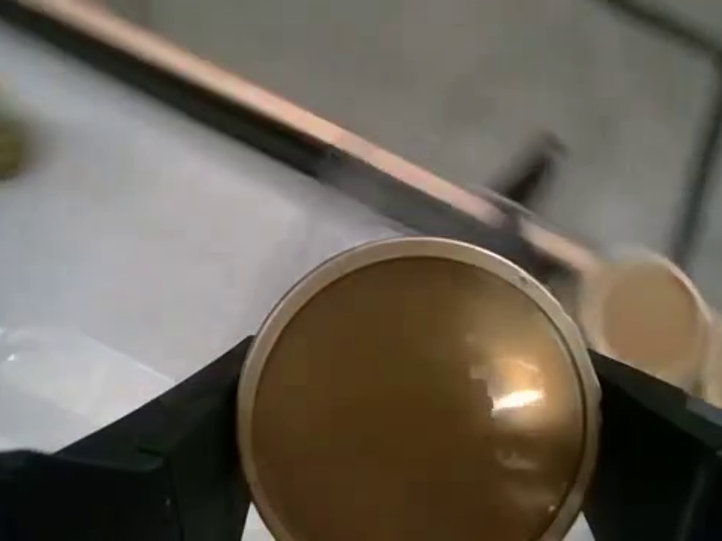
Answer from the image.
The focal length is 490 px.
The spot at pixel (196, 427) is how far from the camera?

66 mm

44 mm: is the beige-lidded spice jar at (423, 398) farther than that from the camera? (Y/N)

Y

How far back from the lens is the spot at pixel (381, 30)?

1323 mm

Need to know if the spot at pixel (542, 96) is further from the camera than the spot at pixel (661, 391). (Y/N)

Y

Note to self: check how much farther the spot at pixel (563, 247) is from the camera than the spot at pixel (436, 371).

254 mm

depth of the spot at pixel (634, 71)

1392 mm

